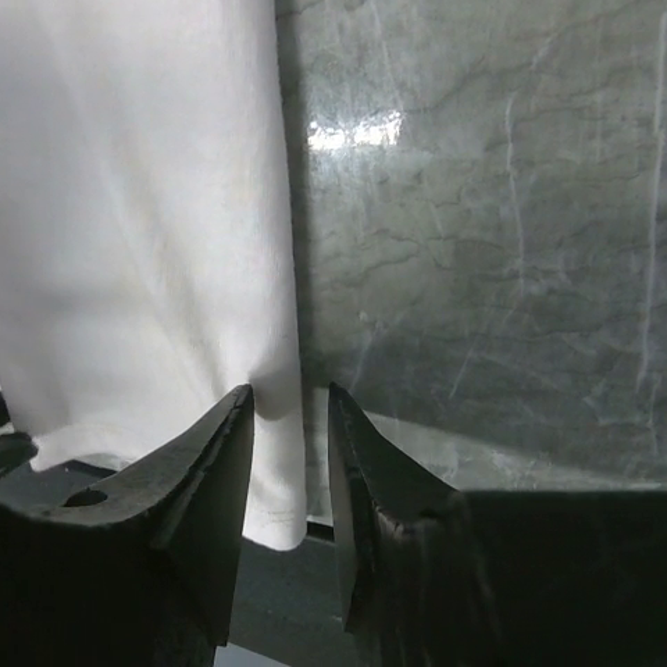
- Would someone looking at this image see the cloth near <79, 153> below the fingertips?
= no
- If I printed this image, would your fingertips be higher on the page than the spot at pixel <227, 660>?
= yes
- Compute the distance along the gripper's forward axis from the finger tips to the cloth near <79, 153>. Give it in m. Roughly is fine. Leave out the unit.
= 0.04
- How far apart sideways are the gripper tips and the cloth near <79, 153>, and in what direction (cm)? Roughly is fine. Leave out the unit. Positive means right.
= -5
